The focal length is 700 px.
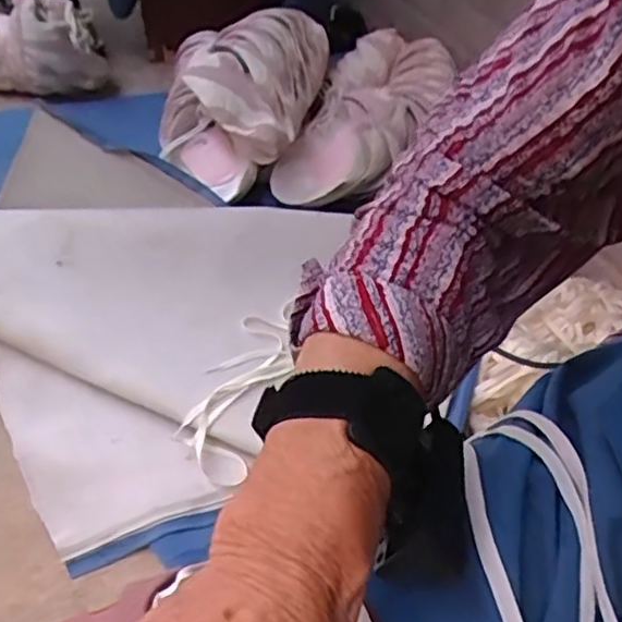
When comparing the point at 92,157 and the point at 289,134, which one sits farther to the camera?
the point at 289,134

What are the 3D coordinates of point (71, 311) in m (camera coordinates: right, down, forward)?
(-0.316, 0.000, 0.921)

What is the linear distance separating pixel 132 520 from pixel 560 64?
2.064 ft

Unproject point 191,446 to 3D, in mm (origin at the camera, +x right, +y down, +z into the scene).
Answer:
(-135, 153, 787)

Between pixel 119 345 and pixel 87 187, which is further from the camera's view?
pixel 87 187

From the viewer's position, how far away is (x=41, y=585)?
2.295 ft

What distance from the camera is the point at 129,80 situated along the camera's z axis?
5.528 ft

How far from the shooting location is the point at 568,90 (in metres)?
0.262

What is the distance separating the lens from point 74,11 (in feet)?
4.483

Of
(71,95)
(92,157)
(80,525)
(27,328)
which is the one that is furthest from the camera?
(71,95)

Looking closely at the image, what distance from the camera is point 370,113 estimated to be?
1135 mm

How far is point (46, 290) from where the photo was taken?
91.5 centimetres

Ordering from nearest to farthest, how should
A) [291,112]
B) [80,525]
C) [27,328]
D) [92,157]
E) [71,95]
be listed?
[80,525] < [27,328] < [92,157] < [291,112] < [71,95]

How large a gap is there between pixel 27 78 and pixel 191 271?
0.787 meters

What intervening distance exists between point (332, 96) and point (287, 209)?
0.924ft

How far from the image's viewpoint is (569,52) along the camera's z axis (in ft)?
0.852

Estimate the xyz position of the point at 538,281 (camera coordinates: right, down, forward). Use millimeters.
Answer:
(115, -15, 351)

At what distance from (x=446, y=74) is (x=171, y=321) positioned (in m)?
0.661

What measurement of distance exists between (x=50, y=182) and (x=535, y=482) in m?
0.854

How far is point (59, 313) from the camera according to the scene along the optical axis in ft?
3.003

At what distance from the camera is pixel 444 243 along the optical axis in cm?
29.3

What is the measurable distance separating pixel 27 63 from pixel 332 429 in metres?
1.427
